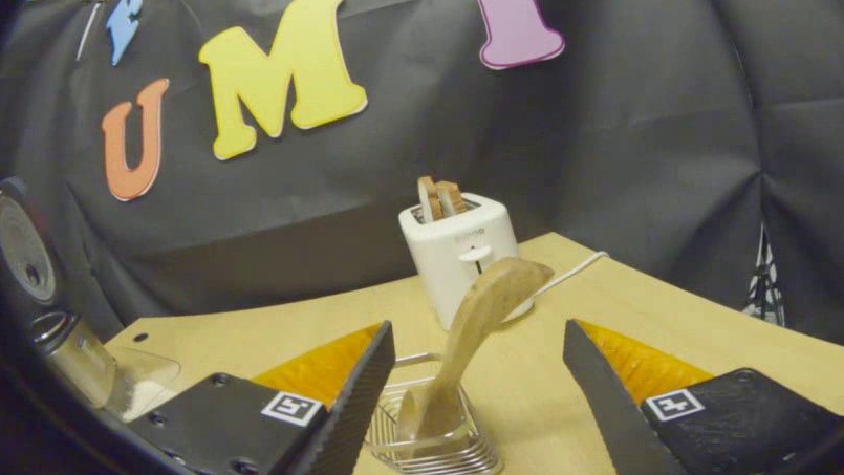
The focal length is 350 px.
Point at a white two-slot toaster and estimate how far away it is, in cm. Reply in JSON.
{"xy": [456, 254], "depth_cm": 37.9}
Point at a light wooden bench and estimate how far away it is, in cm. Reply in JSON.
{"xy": [246, 348], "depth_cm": 43.6}
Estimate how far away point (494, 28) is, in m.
0.541
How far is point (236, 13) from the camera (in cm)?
51.5
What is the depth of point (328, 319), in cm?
52.1
